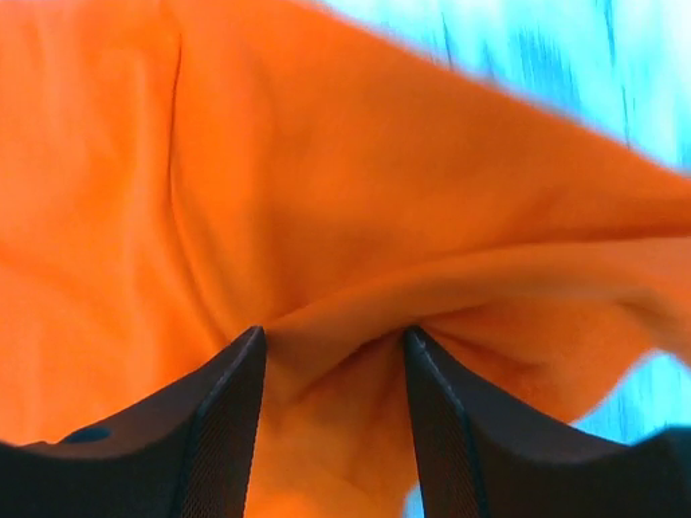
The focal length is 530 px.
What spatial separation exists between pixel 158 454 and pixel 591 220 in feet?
0.351

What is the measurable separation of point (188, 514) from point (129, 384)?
10.4 centimetres

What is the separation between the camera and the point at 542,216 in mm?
128

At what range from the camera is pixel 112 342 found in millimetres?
166

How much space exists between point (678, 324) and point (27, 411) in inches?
8.03

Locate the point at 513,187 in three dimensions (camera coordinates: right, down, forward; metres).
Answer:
(0.041, -0.017, 0.128)

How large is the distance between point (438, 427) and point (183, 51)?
11.6 centimetres

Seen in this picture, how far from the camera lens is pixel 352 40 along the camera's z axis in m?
0.136

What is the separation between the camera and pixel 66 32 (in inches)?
5.91

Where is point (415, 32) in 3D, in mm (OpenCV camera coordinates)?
(18, -58, 137)

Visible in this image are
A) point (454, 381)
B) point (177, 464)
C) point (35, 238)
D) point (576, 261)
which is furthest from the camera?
point (35, 238)

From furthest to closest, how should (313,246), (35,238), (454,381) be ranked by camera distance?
(35,238), (313,246), (454,381)

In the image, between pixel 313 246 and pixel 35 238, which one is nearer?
pixel 313 246

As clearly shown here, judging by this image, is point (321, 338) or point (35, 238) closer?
point (321, 338)

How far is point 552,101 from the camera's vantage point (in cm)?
13.1

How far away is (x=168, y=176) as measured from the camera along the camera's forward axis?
0.152 metres

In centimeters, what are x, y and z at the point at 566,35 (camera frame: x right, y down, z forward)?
(5.3, -5.3, 12.7)

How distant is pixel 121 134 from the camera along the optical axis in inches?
6.05

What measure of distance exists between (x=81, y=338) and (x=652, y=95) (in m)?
0.176

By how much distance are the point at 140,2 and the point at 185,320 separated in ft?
0.296

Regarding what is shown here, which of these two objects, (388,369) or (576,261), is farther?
(388,369)

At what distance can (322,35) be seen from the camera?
13.7 cm

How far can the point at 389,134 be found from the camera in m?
0.134
